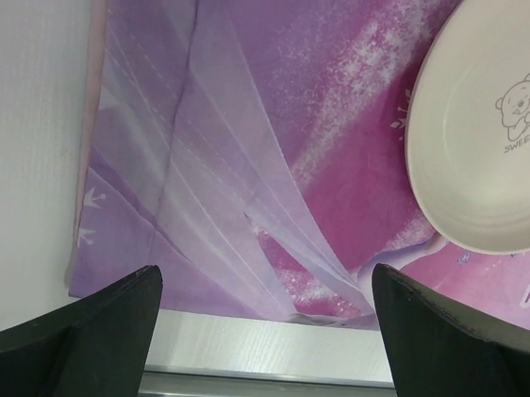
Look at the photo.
Question: How far must I translate sideways so my jaws align with the plate at <483, 141>?
Answer: Right by 151 mm

Question: Distance the end effector must still advance to draw level with the plate at <483, 141>?
Answer: 129 mm

